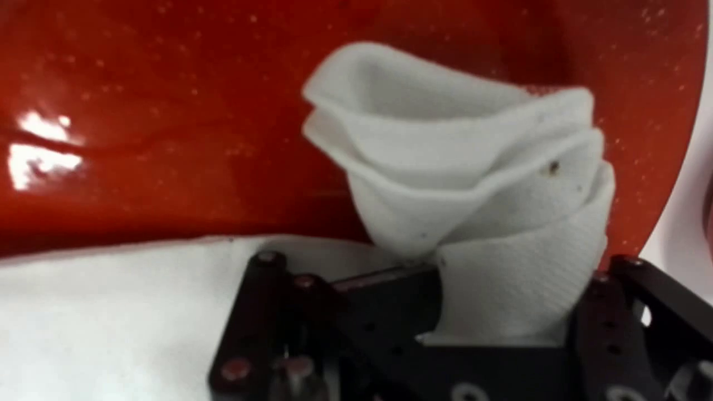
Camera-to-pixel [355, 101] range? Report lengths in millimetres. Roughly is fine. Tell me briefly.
Close to 122 millimetres.
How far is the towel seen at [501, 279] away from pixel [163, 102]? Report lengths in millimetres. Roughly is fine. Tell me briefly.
Around 108 millimetres.
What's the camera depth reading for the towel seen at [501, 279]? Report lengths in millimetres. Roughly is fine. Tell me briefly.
Depth: 114 millimetres.
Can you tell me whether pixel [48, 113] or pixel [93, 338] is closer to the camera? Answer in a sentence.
Pixel [48, 113] is nearer.
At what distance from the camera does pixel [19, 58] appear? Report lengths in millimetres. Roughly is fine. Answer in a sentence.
It's about 104 millimetres away.
